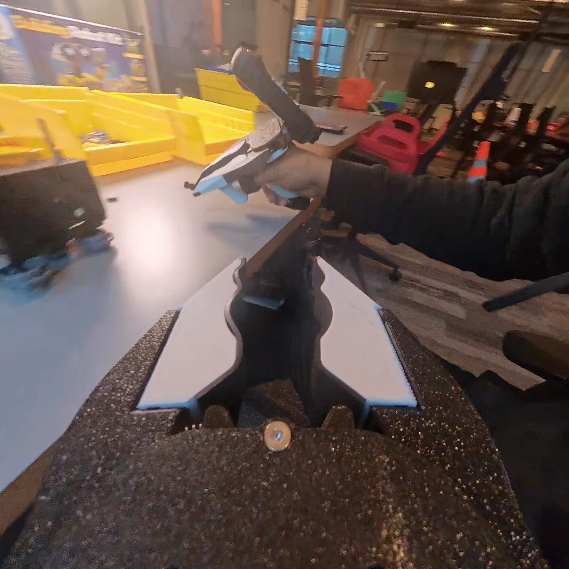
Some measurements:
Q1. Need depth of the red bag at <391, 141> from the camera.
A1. 36.1 in

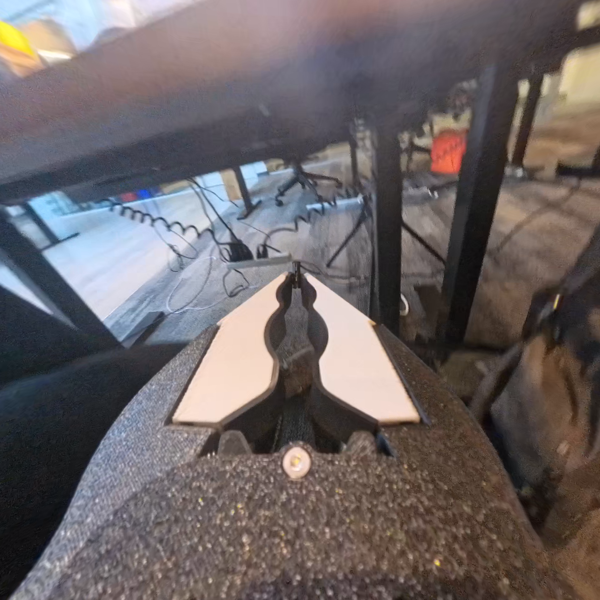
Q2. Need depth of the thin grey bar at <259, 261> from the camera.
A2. 37.5 in

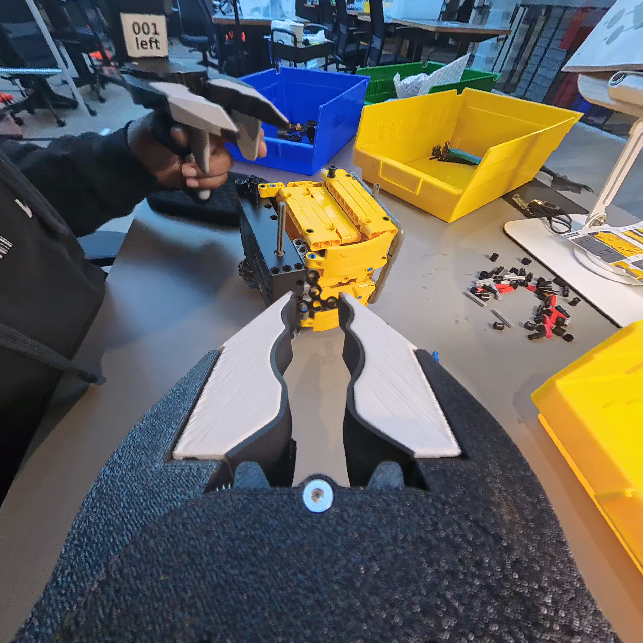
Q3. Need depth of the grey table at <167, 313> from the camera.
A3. 10.6 in

